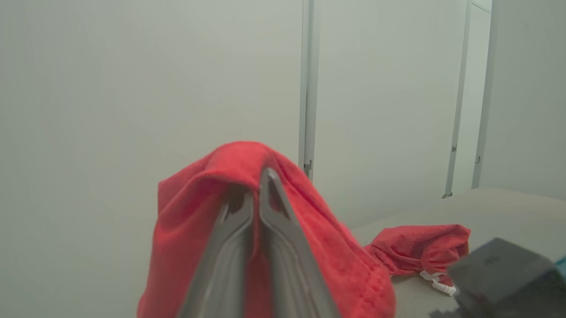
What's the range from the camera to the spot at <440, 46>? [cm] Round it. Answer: Roughly 137 centimeters.
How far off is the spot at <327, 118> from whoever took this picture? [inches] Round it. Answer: I'd say 40 inches.
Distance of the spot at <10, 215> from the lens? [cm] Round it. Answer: It's roughly 51 centimeters from the lens.
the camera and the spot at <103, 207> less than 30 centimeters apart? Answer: Nope
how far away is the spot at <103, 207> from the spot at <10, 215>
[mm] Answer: They're about 173 millimeters apart.
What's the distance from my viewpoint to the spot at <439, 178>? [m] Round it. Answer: 1.59 meters or so.
